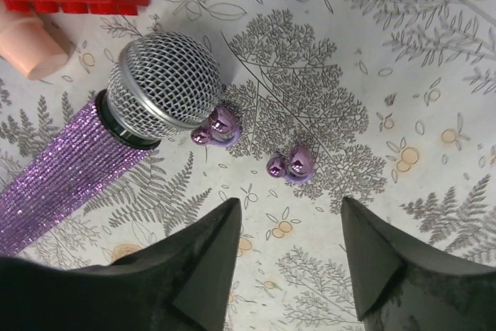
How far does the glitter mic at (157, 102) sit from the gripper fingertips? Approximately 0.078 m.
